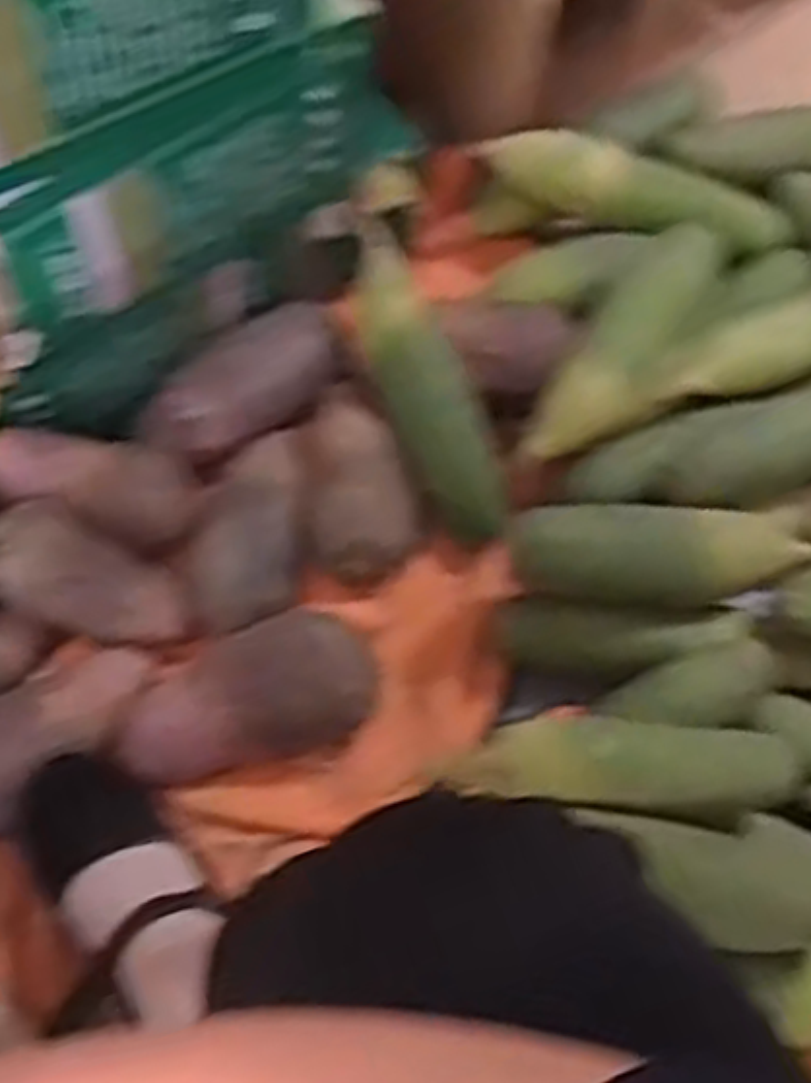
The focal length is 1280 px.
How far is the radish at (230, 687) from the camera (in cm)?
78.6
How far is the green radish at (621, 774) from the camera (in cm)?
73.4
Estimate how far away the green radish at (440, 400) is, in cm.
85.0
